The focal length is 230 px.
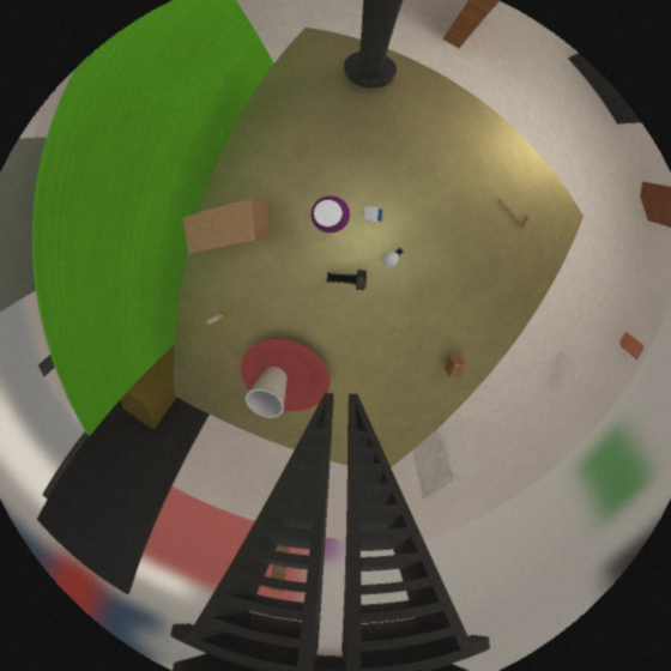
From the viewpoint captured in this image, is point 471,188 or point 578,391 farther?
point 578,391

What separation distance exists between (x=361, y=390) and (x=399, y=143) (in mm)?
506

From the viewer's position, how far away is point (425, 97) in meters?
0.228

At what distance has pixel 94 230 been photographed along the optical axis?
0.214 m

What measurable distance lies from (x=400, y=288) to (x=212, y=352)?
43.5cm

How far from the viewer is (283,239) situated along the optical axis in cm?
37.2

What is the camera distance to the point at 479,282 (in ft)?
1.268

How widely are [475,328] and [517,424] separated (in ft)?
6.335

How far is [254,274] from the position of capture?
404 millimetres

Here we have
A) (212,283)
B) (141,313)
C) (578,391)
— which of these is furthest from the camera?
(578,391)

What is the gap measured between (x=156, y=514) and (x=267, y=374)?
3.172ft

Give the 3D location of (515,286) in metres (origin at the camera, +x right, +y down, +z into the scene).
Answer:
(0.384, -0.103, 0.382)

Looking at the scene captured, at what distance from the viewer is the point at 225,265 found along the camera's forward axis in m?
0.396

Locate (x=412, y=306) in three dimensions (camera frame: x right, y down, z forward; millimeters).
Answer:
(146, -55, 420)

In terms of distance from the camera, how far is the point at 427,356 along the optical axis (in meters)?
0.470

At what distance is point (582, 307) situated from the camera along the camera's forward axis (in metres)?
0.995

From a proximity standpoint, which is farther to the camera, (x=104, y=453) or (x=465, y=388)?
(x=104, y=453)

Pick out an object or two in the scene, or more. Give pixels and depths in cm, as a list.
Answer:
- plate (296,368): 49.4 cm
- bolt (357,279): 37.1 cm
- plug (373,215): 33.8 cm
- bottle (330,213): 22.8 cm
- box (227,225): 29.3 cm
- bulb (392,258): 35.6 cm
